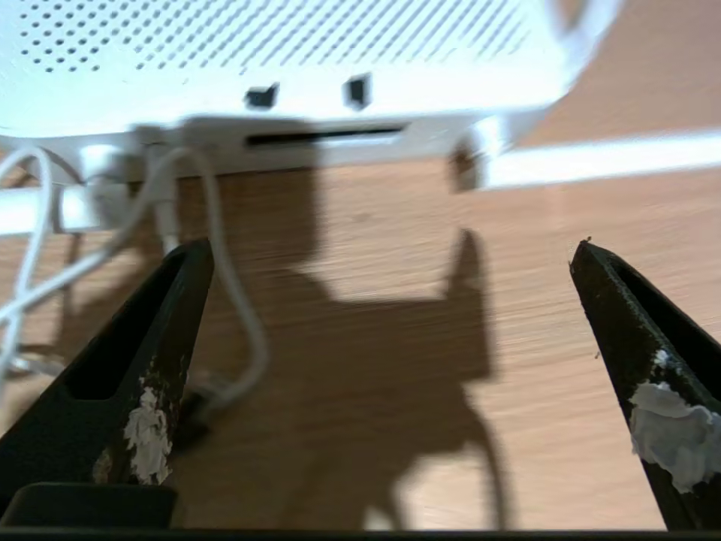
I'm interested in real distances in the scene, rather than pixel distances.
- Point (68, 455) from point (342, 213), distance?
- It comes to 12.9cm.
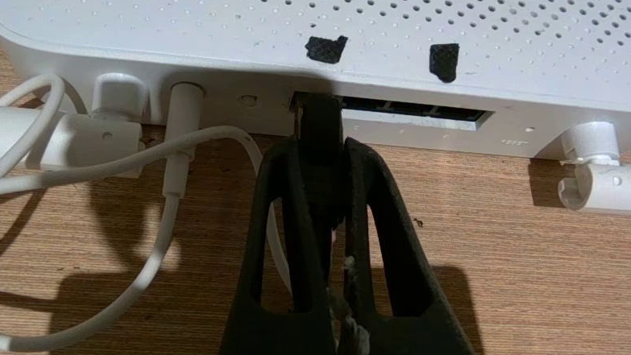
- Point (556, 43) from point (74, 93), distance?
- It comes to 12.7cm.
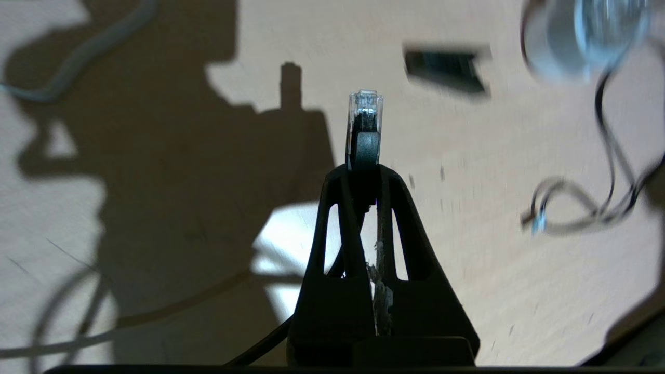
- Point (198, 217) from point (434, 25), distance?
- It comes to 21.0cm.
